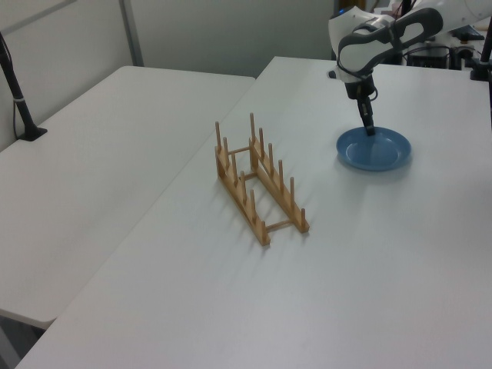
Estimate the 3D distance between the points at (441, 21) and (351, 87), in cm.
33.6
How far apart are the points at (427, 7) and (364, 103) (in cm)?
35.3
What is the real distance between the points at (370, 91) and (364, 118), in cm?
7.3
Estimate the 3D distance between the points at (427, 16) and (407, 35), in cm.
5.6
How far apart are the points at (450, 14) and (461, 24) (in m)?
0.039
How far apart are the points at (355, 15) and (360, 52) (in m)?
0.141
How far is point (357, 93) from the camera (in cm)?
127.2
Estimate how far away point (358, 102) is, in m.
1.332
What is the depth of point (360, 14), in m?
1.164
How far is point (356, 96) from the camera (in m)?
1.279
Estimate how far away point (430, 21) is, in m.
0.965
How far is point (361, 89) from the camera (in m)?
1.263
